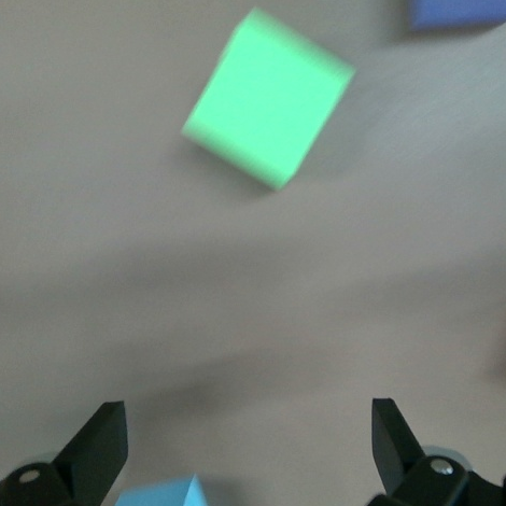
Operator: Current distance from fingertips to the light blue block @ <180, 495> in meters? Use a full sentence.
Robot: Distance from the claw tips to the light blue block @ <180, 495> is estimated at 0.184m.
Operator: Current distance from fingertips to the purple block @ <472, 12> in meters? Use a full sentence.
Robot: Distance from the claw tips to the purple block @ <472, 12> is estimated at 0.249m.
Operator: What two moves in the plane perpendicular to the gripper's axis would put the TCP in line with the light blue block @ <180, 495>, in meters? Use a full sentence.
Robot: The alignment correction needed for the light blue block @ <180, 495> in the tool frame is 0.058m to the left and 0.127m down.
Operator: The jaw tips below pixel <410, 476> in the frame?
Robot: No.
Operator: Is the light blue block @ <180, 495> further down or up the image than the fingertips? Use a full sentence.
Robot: In the image, the light blue block @ <180, 495> appears further down.
